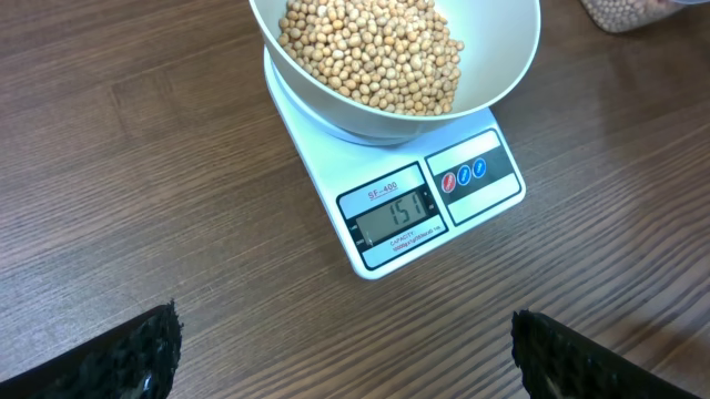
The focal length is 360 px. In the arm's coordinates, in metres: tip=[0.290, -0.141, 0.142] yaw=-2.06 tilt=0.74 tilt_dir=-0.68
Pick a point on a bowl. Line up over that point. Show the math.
Bowl: at (494, 23)
Where the gripper would land: (315, 309)
Offset right in the image ~ 0.107 m
Offset up in the image ~ 0.183 m
Image right, in the arm's axes = (cos(yaw), sin(yaw)) = (cos(-2.06), sin(-2.06)) = (-0.470, -0.883)
Image up, in the arm's axes = (-sin(yaw), cos(yaw)) = (0.883, -0.470)
Move = offset right * image right + offset up * image up = 0.107 * (-0.470, -0.883) + 0.183 * (0.883, -0.470) = (0.111, -0.180) m
New position = tip + move = (0.290, -0.141) + (0.111, -0.180) = (0.401, -0.321) m
Distance to move = sqrt(0.111**2 + (-0.180)**2) = 0.211 m
Lined up to begin with (within 0.02 m)? 0.211 >= 0.02, so no
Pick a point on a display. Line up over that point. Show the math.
Display: at (401, 212)
Where the gripper would land: (315, 309)
Offset right in the image ~ 0.057 m
Offset up in the image ~ 0.065 m
Image right, in the arm's axes = (cos(yaw), sin(yaw)) = (cos(-2.06), sin(-2.06)) = (-0.470, -0.883)
Image up, in the arm's axes = (-sin(yaw), cos(yaw)) = (0.883, -0.470)
Move = offset right * image right + offset up * image up = 0.057 * (-0.470, -0.883) + 0.065 * (0.883, -0.470) = (0.031, -0.081) m
New position = tip + move = (0.290, -0.141) + (0.031, -0.081) = (0.321, -0.222) m
Distance to move = sqrt(0.031**2 + (-0.081)**2) = 0.087 m
Lined up to begin with (within 0.02 m)? 0.087 >= 0.02, so no
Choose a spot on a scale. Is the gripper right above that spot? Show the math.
Scale: at (411, 192)
Where the gripper would land: (315, 309)
Offset right in the image ~ 0.064 m
Offset up in the image ~ 0.080 m
Image right, in the arm's axes = (cos(yaw), sin(yaw)) = (cos(-2.06), sin(-2.06)) = (-0.470, -0.883)
Image up, in the arm's axes = (-sin(yaw), cos(yaw)) = (0.883, -0.470)
Move = offset right * image right + offset up * image up = 0.064 * (-0.470, -0.883) + 0.080 * (0.883, -0.470) = (0.041, -0.094) m
New position = tip + move = (0.290, -0.141) + (0.041, -0.094) = (0.331, -0.235) m
Distance to move = sqrt(0.041**2 + (-0.094)**2) = 0.103 m
Lined up (within 0.02 m)? 0.103 >= 0.02, so no
